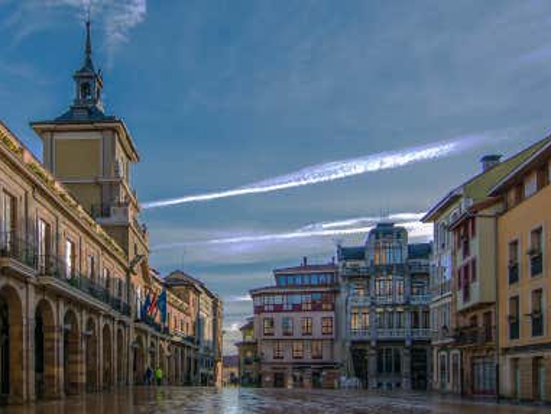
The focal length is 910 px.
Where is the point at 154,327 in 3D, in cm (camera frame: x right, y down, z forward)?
(-847, 842, 6285)

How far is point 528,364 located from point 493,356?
6094 mm

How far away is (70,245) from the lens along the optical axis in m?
38.5

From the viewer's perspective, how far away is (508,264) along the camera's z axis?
40029 mm

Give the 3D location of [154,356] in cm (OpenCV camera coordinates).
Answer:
(-890, 1098, 6608)

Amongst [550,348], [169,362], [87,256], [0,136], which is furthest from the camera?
[169,362]

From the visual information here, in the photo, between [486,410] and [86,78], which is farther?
[86,78]

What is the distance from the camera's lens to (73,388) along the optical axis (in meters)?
37.8

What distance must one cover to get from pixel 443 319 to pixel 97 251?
2564 cm

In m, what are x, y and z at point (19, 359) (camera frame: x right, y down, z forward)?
(-8.18, 4.89, 28.54)

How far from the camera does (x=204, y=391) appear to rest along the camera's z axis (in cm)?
4735

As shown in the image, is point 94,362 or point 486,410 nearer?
point 486,410

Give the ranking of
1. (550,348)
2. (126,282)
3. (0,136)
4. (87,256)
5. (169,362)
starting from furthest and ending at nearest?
(169,362), (126,282), (87,256), (550,348), (0,136)

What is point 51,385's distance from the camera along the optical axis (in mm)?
33308

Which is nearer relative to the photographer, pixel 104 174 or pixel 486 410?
pixel 486 410

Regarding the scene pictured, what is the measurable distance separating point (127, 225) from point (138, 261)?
294 centimetres

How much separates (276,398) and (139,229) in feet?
94.1

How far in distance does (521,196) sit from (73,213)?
19.1 meters

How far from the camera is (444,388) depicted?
60.4 metres

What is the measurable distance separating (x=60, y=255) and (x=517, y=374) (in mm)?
20036

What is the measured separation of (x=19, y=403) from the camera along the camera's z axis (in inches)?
1122

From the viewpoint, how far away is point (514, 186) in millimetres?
40783

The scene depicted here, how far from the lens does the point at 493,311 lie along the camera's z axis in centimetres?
4273
